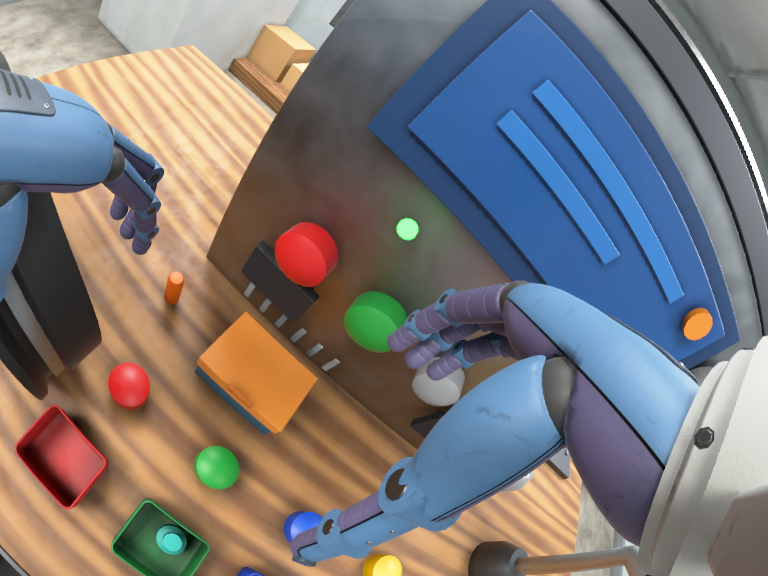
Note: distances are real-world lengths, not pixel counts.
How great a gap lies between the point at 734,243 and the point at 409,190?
1.178ft

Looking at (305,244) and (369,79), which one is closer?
(369,79)

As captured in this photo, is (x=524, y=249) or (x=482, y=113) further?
(x=524, y=249)

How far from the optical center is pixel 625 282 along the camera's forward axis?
271 millimetres

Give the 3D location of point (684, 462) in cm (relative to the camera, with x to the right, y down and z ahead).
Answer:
(5.1, 3.0, 3.7)

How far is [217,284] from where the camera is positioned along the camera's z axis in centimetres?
53.3

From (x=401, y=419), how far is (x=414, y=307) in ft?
0.854

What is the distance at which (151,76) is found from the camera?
62.6cm

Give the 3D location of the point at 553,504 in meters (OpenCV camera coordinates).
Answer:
(0.513, 0.655, 0.804)

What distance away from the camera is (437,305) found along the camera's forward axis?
0.186m

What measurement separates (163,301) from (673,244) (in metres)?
0.647

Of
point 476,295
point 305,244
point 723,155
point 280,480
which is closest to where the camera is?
point 476,295

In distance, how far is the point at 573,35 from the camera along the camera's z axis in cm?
18.5

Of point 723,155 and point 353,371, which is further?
point 353,371

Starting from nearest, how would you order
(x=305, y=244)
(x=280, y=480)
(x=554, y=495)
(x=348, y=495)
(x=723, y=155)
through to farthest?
1. (x=723, y=155)
2. (x=305, y=244)
3. (x=280, y=480)
4. (x=348, y=495)
5. (x=554, y=495)

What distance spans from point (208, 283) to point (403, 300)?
333 mm

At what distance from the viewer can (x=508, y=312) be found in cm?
11.5

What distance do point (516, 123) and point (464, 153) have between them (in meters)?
0.053

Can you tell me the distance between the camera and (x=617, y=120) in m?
0.203

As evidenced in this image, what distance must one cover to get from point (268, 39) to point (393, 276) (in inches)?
108.34

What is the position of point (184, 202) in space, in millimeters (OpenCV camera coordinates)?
(-376, -161, 557)

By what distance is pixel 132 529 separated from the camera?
0.884ft

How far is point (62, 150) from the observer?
7.8 cm
